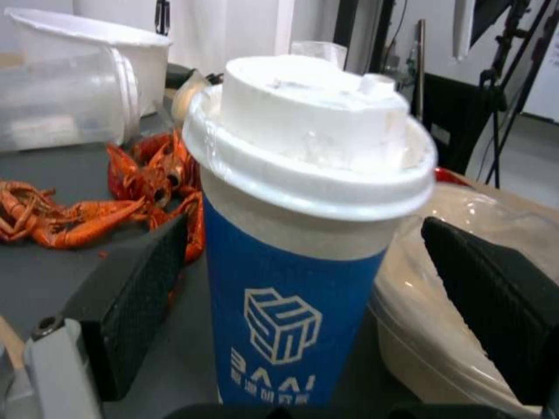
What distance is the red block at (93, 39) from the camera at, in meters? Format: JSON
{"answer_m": null}
